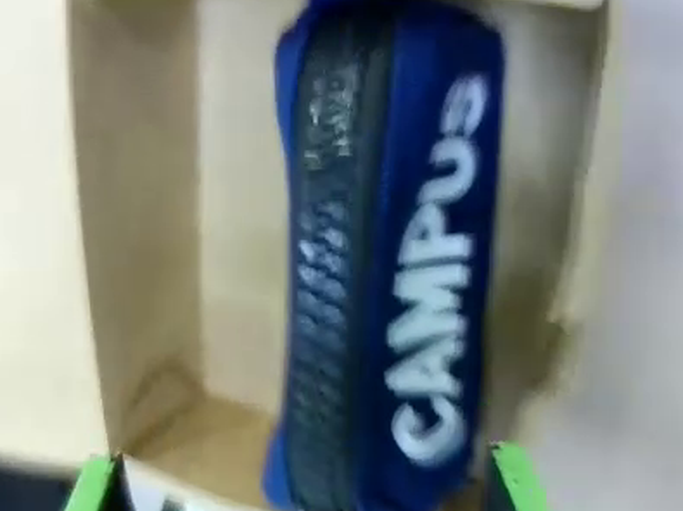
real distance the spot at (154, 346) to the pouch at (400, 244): 16.1 centimetres
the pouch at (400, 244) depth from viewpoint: 19.7 centimetres
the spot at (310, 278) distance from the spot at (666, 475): 21.1 centimetres
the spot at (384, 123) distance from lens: 18.5 centimetres
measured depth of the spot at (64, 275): 25.2 centimetres
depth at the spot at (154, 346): 30.3 centimetres
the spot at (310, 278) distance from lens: 19.6 centimetres
